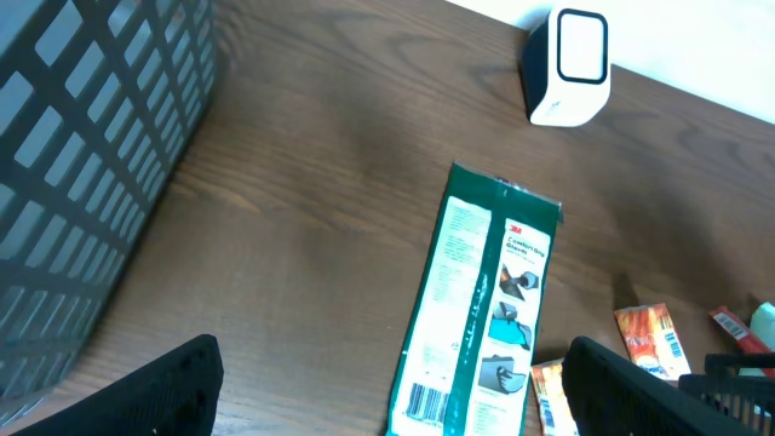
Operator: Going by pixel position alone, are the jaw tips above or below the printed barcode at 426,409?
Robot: Above.
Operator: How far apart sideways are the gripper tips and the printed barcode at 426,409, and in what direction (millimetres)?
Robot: Right: 33 mm.
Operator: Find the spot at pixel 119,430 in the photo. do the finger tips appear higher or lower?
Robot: Higher.
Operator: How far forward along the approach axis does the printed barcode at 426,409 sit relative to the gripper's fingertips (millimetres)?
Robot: 177 mm.
